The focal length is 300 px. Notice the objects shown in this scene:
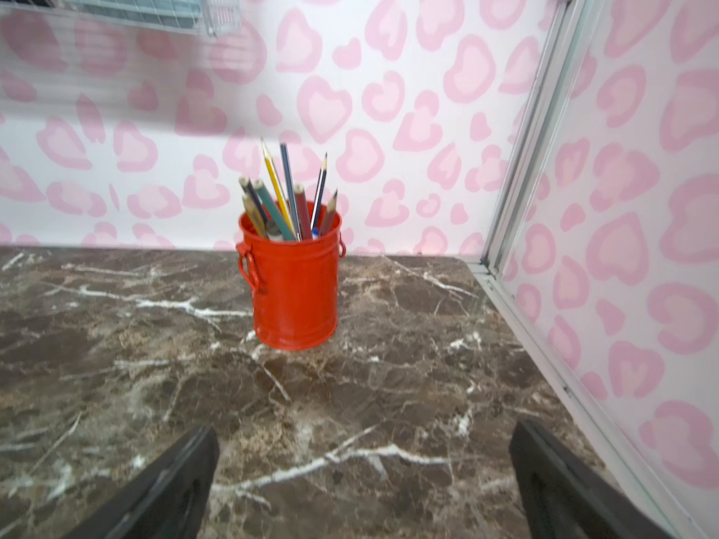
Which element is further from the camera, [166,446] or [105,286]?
[105,286]

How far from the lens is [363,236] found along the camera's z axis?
507mm

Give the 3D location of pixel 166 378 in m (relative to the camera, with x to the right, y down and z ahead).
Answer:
(-0.171, 0.090, 0.265)

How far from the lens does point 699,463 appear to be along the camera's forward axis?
0.258 metres

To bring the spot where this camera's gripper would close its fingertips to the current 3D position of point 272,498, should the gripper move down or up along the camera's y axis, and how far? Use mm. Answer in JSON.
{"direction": "down", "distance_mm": 91}

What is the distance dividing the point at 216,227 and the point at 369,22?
341mm

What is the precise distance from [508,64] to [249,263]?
415 millimetres

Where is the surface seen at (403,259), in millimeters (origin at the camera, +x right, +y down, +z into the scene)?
(68, -14, 472)

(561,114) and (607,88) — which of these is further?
(561,114)

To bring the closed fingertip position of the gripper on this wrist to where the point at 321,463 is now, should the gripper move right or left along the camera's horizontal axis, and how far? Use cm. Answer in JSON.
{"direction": "left", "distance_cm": 2.8}

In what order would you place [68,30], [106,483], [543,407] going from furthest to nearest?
[68,30]
[543,407]
[106,483]

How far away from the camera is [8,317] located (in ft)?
1.011

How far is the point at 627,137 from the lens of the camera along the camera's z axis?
325 mm

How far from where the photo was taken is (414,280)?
42.7cm

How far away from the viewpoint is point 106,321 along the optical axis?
315 millimetres

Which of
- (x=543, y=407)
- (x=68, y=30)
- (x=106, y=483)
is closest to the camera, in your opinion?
(x=106, y=483)

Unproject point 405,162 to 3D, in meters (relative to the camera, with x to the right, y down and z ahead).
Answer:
(0.069, -0.150, 0.455)

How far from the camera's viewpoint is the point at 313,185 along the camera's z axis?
458 millimetres

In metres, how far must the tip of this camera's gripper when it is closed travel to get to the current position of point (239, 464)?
0.167

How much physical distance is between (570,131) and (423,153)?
188 millimetres

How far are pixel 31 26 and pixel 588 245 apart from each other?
696 millimetres

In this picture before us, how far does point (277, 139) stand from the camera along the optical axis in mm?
424

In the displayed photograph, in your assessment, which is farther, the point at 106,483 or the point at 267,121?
the point at 267,121

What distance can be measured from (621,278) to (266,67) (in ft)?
1.565

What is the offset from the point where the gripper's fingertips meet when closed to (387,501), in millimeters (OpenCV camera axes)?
(19, 95, 108)

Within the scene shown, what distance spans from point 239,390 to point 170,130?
34.5 centimetres

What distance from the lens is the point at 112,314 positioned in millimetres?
324
